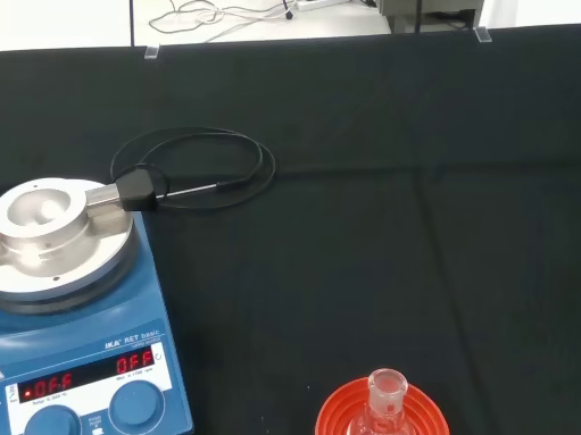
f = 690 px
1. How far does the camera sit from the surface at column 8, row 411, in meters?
~0.526 m
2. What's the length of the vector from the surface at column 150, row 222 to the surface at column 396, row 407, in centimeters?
~37.2 cm
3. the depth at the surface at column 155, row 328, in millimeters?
~567 mm
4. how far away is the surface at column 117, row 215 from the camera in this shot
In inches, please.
~24.1 in
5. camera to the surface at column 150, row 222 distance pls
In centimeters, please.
~74.4 cm
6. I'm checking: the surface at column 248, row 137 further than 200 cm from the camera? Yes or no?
No
